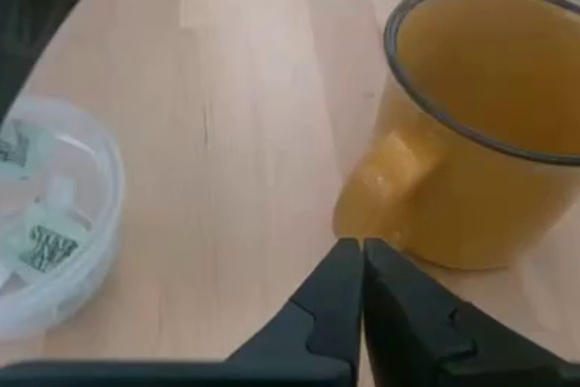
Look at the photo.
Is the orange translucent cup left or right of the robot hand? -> Right
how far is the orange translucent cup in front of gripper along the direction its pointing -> 0.166 m
